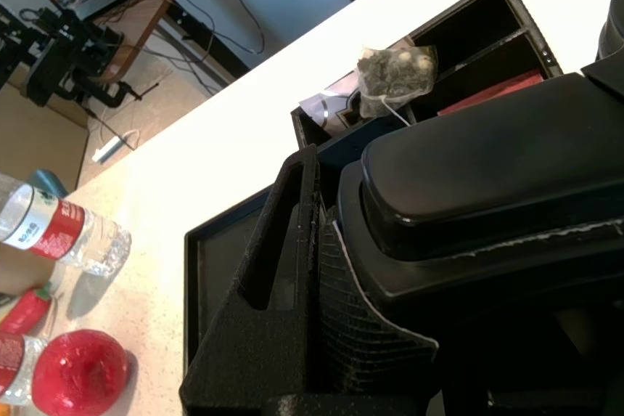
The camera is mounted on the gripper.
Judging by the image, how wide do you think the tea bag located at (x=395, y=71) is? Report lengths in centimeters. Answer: The breadth of the tea bag located at (x=395, y=71) is about 4.6 cm.
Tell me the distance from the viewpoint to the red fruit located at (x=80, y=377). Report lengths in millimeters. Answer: The camera is separated from the red fruit located at (x=80, y=377) by 403 mm.
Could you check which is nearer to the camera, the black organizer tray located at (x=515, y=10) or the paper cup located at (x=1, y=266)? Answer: From the camera's viewpoint, the closer of the black organizer tray located at (x=515, y=10) and the paper cup located at (x=1, y=266) is the black organizer tray.
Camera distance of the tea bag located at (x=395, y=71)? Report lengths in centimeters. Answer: Seen from the camera, the tea bag located at (x=395, y=71) lies at a depth of 28.2 cm.
